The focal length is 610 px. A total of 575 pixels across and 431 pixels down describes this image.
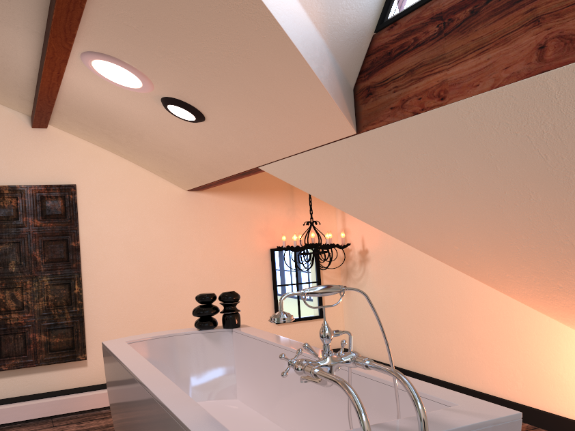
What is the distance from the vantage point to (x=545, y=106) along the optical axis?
1.68 metres

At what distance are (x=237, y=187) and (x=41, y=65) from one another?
2216 mm

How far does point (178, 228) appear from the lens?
4.76 metres

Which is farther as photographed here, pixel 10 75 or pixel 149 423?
pixel 10 75

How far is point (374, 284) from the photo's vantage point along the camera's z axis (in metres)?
4.87

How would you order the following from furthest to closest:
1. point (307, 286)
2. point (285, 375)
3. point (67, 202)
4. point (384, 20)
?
point (307, 286), point (67, 202), point (384, 20), point (285, 375)

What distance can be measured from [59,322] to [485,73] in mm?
3547

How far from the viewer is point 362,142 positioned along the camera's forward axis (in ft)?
8.12

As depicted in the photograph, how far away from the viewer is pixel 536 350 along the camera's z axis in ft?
11.2

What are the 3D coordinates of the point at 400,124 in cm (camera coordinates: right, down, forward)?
(41, -33, 221)

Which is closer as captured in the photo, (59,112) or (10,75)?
(10,75)

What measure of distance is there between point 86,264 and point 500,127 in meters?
3.43

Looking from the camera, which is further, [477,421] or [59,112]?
[59,112]

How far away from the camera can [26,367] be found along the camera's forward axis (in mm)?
4209

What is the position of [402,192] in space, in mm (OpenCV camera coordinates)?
(479, -95, 2523)

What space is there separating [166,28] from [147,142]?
5.66 feet

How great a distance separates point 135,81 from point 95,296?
2.15 m

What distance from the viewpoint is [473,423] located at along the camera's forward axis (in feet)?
5.11

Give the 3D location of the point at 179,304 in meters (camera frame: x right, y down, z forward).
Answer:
(-0.85, 0.70, 4.74)

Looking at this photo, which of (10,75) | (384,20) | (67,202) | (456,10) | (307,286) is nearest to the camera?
(456,10)

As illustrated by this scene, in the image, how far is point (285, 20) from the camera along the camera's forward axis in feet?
6.48

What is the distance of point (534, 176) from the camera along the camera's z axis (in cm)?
190

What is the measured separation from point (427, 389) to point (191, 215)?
3.20m
